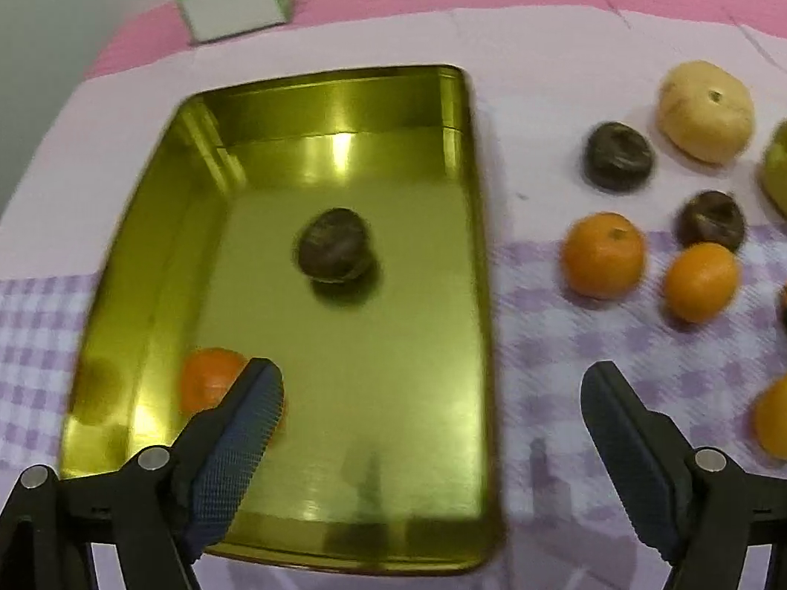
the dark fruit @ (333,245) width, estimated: 0.038 m
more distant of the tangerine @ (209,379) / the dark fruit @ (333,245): the dark fruit
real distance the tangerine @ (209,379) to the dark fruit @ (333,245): 0.082 m
